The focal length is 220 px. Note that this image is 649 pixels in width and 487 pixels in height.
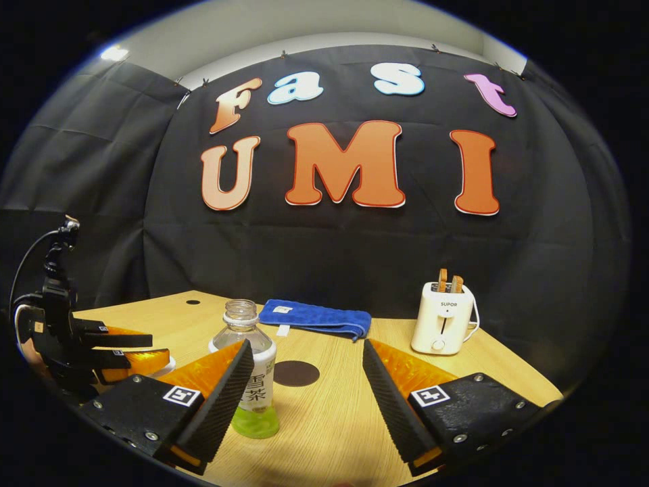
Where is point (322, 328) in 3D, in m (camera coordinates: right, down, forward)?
(-0.001, 0.236, 0.495)

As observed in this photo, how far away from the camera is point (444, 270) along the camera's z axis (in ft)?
1.408

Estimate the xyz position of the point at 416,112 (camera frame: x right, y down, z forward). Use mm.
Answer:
(279, -435, 485)

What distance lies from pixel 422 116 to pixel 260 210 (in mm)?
594

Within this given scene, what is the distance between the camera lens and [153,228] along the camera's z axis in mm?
663

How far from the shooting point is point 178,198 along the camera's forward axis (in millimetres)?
691

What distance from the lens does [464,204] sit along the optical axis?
18.37 inches

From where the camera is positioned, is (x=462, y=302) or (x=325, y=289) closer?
(x=462, y=302)

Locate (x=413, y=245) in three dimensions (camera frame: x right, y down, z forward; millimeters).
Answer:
(228, 6, 521)

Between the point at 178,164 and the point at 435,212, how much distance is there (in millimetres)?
958

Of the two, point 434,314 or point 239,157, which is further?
point 239,157

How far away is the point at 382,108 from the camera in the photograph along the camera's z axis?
0.517m

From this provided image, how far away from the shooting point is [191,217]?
0.682m

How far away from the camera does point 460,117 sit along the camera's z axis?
1.445 ft

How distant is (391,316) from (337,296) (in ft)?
0.546

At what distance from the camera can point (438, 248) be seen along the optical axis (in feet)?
1.645

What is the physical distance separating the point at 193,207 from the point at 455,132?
0.909 meters

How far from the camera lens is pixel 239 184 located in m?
0.640

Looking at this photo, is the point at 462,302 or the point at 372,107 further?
the point at 372,107

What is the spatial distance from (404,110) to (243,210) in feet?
2.029

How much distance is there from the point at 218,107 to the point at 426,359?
1.184 m
